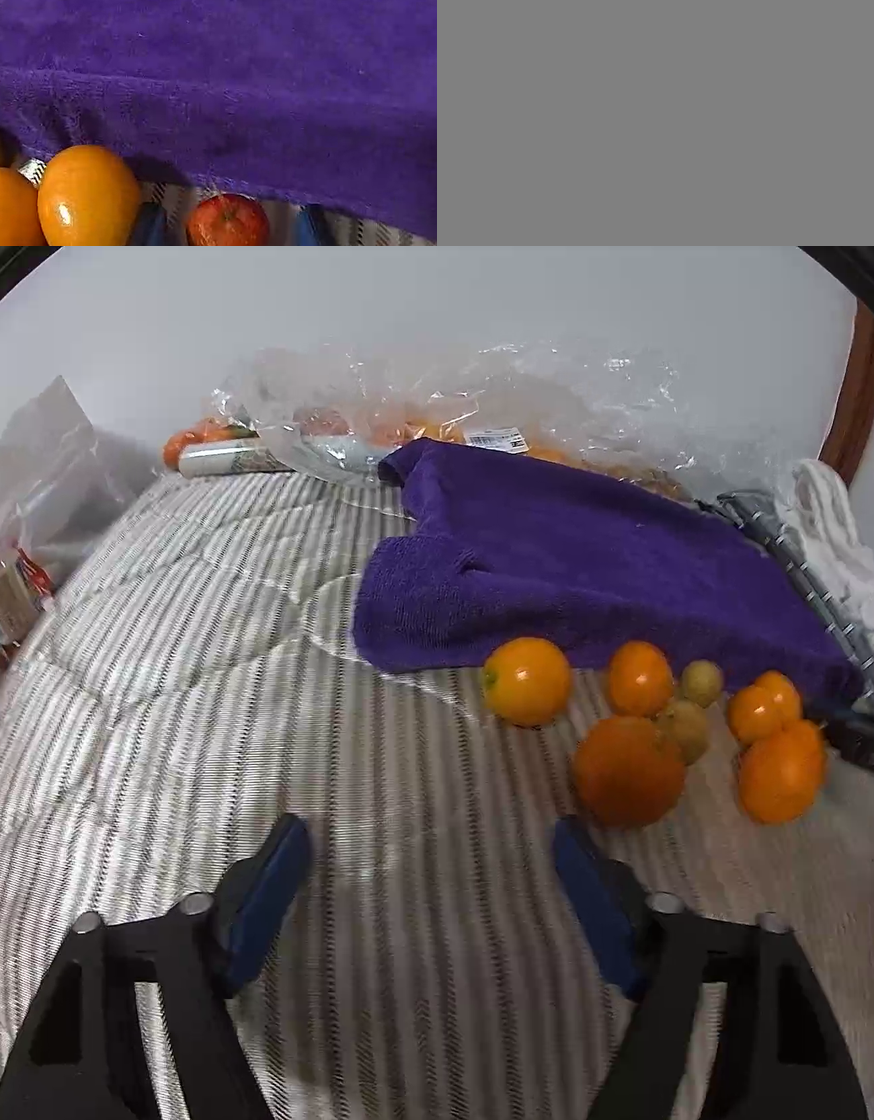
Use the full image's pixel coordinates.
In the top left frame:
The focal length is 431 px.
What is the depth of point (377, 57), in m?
0.156
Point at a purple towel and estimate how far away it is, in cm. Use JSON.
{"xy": [223, 21], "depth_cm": 17.6}
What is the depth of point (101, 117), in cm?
12.3
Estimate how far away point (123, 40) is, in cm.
17.4
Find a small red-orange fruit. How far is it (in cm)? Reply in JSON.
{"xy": [229, 233], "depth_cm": 11.1}
